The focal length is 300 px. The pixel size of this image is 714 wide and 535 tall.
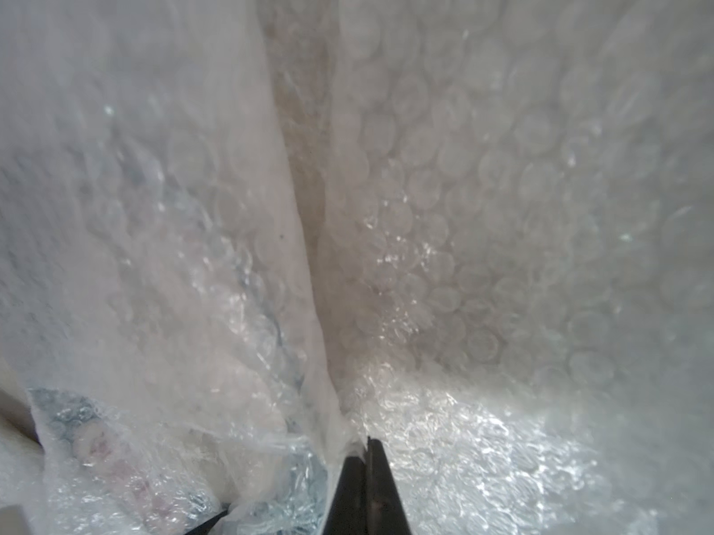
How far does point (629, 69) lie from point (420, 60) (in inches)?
1.78

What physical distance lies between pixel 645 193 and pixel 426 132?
0.173ft

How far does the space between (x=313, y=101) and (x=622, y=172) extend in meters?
0.082

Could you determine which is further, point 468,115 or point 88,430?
point 88,430

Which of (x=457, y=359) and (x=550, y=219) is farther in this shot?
(x=457, y=359)

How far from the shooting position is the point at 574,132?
6.9 centimetres

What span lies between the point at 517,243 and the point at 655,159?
32 millimetres

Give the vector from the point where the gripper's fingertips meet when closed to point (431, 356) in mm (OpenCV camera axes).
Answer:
(24, -22, 16)

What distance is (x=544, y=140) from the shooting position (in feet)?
0.234

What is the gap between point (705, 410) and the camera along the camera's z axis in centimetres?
7.5

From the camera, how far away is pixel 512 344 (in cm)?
9.3

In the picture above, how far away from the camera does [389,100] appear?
82mm

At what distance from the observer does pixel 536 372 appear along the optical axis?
9.3cm

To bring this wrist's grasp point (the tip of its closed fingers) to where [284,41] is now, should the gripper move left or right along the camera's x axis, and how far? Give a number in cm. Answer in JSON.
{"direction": "left", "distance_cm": 2.5}

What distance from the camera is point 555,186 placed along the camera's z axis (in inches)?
2.88

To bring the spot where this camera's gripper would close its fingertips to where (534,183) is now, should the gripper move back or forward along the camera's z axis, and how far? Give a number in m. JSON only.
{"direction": "back", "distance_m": 0.020}

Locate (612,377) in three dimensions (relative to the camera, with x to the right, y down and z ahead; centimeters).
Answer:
(7.2, 2.9, 8.2)

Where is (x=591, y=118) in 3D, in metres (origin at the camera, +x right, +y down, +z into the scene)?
(0.053, -0.032, 0.067)

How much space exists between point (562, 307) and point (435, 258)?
0.037 metres

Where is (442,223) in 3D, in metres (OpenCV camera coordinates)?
(0.025, -0.012, 0.087)

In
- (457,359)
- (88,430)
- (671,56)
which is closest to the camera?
(671,56)

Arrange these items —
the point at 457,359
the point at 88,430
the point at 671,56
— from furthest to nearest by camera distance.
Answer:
the point at 88,430 > the point at 457,359 > the point at 671,56

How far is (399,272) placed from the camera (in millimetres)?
102

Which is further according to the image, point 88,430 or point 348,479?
point 88,430

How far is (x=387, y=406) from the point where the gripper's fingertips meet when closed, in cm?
3.2

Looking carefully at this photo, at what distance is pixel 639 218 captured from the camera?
69 millimetres

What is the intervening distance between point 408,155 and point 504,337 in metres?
0.060
